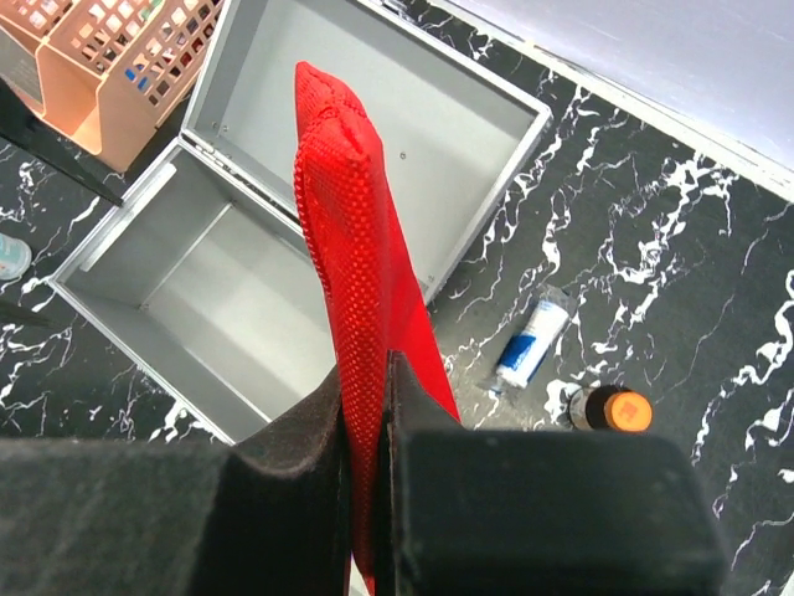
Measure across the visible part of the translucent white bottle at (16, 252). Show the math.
Physical size ≈ 4.2 cm
Edges: (16, 239), (16, 278)
Size in pixels = 278 - 239 = 39 px
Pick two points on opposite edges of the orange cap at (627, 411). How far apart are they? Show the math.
Physical size ≈ 3.3 cm
Edges: (606, 411), (651, 411)
Size in pixels = 651 - 606 = 45 px
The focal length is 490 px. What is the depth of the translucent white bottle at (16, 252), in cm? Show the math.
Distance = focal length * physical size / size in pixels = 490 * 4.2 / 39 = 52.8 cm
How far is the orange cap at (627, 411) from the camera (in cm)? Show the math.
Distance = focal length * physical size / size in pixels = 490 * 3.3 / 45 = 35.9 cm
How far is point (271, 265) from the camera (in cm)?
50.0
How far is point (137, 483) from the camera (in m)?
0.031
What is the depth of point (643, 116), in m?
0.503
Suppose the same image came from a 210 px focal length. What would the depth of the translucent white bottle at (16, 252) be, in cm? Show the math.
Distance = focal length * physical size / size in pixels = 210 * 4.2 / 39 = 22.6 cm
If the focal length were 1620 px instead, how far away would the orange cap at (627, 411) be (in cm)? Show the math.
Distance = focal length * physical size / size in pixels = 1620 * 3.3 / 45 = 118.8 cm
